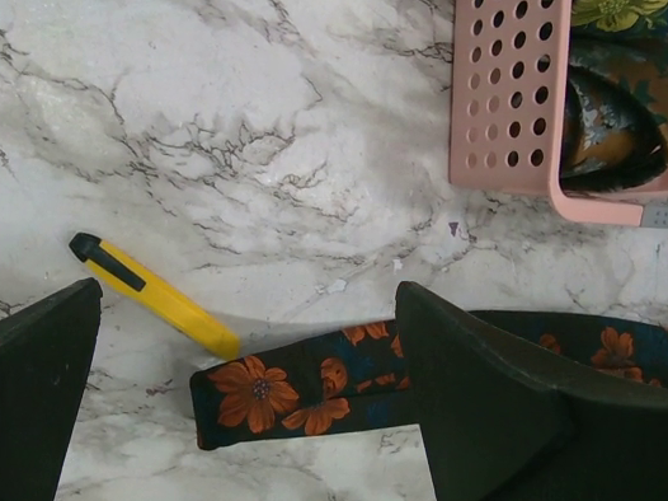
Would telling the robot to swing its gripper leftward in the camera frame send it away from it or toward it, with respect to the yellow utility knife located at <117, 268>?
toward it
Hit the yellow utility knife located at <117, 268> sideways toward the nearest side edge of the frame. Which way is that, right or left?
left
